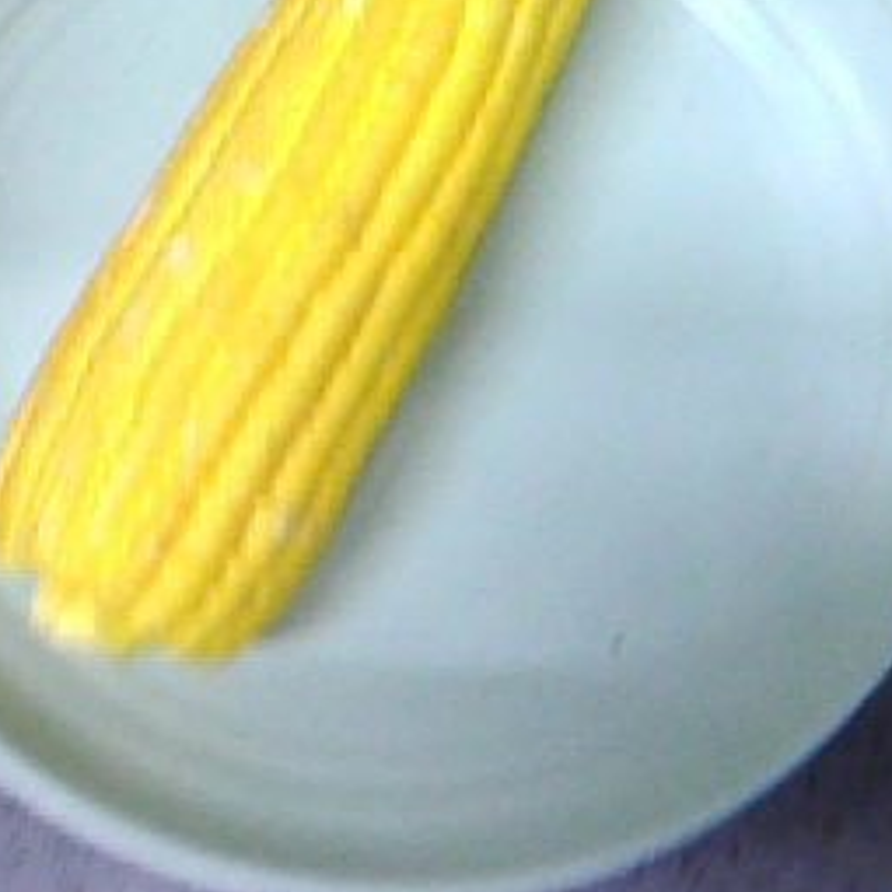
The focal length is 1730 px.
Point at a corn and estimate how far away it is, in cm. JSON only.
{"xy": [218, 383], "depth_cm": 24.8}
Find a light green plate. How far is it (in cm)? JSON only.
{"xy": [669, 494], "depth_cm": 28.9}
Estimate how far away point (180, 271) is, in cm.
25.3
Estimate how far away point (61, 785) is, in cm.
25.4
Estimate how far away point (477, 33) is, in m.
0.27
